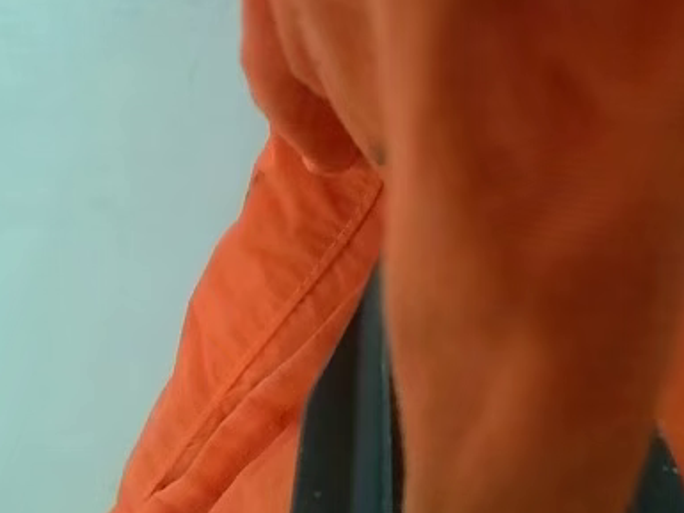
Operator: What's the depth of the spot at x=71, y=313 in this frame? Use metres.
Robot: Around 0.248 meters.
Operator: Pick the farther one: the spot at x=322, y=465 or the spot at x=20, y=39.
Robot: The spot at x=20, y=39 is further away.
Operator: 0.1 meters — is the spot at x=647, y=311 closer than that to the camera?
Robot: yes
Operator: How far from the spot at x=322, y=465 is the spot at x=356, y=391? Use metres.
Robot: Approximately 0.010 meters.
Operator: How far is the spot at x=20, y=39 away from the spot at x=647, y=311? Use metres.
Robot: About 0.259 meters.
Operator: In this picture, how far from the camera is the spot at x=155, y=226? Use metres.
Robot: Roughly 0.240 meters.
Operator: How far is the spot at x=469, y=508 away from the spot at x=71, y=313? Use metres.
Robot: It comes to 0.204 meters.
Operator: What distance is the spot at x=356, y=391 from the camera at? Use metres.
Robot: The camera is 0.079 meters from the spot at x=356, y=391.
